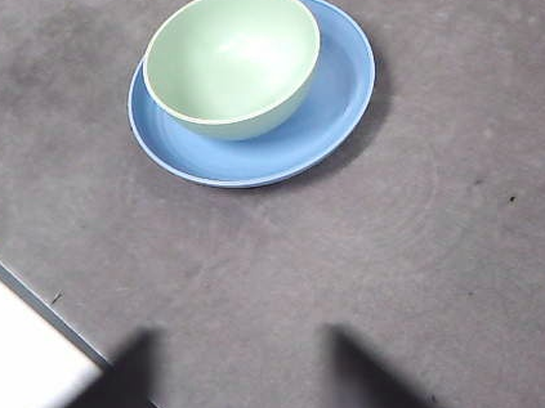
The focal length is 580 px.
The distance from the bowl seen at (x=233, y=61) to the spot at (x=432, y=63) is 16.1 centimeters.
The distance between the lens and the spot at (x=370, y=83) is 45.0 centimeters.
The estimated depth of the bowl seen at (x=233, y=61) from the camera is 48.9 centimeters.
